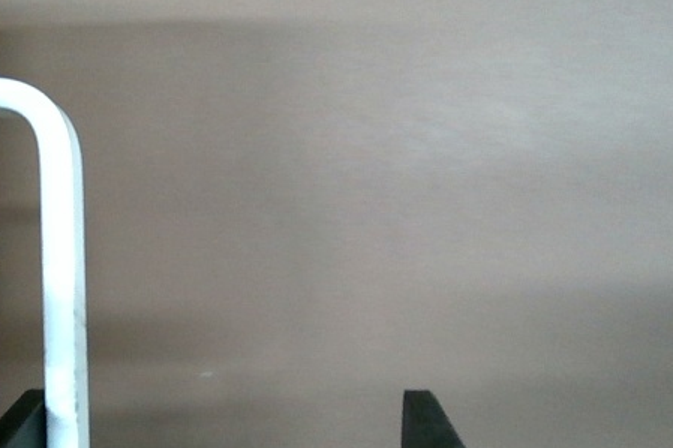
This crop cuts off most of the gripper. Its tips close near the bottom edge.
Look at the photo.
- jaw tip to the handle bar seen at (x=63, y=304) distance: 6.3 centimeters
